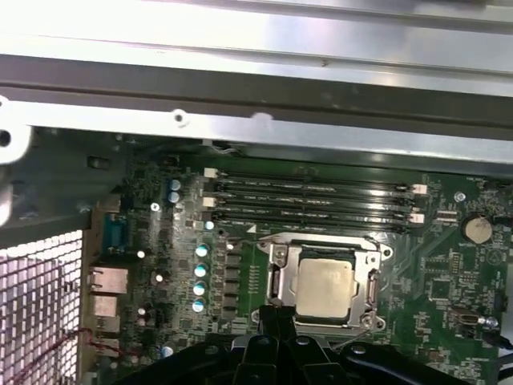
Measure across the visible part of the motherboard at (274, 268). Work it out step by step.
Actual size ~ 28.2 cm
Edge pixels: (126, 268), (506, 270)
Size in the image = sqrt((506 - 126)**2 + (270 - 268)**2) = 380 px
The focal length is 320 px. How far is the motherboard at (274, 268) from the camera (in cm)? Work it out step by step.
Distance from the camera = focal length * actual size / size in the image = 320 * 28.2 / 380 = 23.7 cm
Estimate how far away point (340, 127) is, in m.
0.088
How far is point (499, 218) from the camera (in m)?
0.238
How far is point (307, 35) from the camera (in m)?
0.259
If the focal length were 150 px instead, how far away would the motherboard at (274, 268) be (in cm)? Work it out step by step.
Distance from the camera = focal length * actual size / size in the image = 150 * 28.2 / 380 = 11.1 cm
